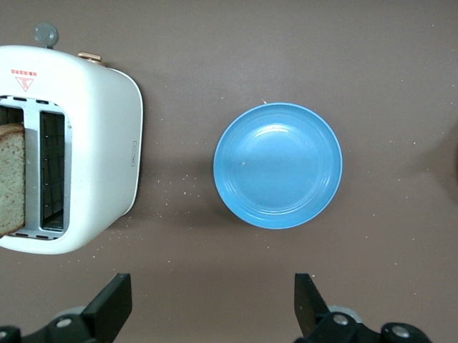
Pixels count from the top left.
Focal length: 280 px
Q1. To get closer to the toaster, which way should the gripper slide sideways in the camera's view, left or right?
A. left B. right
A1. A

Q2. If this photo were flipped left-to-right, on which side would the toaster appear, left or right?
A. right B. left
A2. A

